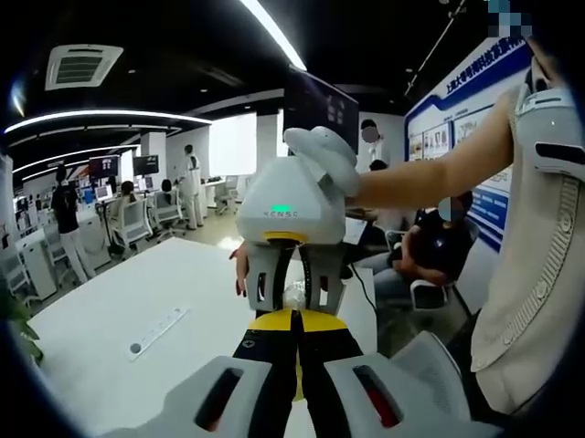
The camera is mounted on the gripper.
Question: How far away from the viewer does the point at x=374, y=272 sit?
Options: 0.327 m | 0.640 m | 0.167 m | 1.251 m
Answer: 1.251 m

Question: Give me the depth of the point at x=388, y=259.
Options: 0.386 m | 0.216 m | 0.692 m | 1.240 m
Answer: 1.240 m

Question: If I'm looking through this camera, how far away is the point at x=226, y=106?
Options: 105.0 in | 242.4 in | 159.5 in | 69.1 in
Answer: 159.5 in

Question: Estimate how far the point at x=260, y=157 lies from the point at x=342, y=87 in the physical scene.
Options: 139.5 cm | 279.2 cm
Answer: 279.2 cm

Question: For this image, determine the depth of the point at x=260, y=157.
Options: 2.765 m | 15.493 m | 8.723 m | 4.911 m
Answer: 4.911 m

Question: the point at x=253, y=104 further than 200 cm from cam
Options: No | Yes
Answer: Yes

